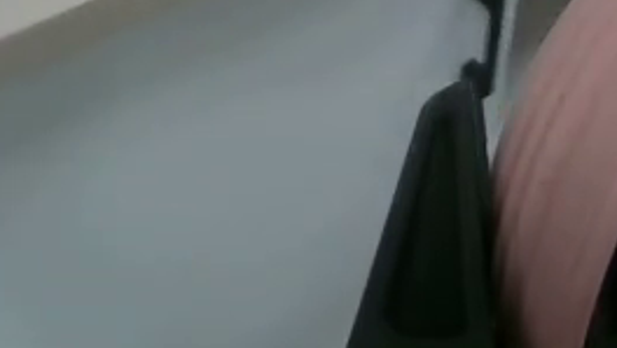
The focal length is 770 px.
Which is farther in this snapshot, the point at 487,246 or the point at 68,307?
the point at 68,307

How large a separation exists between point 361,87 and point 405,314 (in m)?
0.362

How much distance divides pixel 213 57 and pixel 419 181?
27.7 centimetres

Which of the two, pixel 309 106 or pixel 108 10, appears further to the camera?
pixel 309 106

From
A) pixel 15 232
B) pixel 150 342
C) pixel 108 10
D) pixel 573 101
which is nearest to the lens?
pixel 573 101

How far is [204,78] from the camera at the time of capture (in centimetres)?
36.4

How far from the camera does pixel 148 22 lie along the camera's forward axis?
1.066 ft

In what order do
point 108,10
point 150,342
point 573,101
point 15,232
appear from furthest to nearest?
point 150,342, point 15,232, point 108,10, point 573,101

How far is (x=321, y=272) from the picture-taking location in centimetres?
56.2

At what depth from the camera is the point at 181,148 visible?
38.9 cm

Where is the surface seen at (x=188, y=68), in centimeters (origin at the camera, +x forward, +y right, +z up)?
(35.5, -5.2, 4.7)

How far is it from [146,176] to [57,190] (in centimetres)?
4.1

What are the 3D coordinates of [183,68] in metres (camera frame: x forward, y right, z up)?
(0.353, -0.053, 0.046)

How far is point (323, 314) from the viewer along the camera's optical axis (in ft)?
2.010

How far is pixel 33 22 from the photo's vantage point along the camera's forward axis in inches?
11.28

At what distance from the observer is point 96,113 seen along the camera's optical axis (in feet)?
1.134

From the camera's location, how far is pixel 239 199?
0.445 meters

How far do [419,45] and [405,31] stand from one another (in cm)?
2.0

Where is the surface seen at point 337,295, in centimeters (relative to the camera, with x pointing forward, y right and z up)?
(60.3, 2.4, -9.4)

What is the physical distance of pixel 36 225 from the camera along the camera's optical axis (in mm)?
376

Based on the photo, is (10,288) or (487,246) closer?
(487,246)

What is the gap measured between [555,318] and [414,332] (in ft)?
0.046

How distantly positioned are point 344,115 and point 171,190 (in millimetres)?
104
